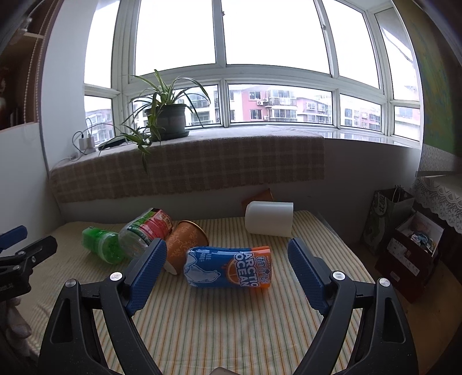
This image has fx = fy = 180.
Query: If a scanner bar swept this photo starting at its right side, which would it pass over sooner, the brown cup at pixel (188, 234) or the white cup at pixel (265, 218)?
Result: the white cup
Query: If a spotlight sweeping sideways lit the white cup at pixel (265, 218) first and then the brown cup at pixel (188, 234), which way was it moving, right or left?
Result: left
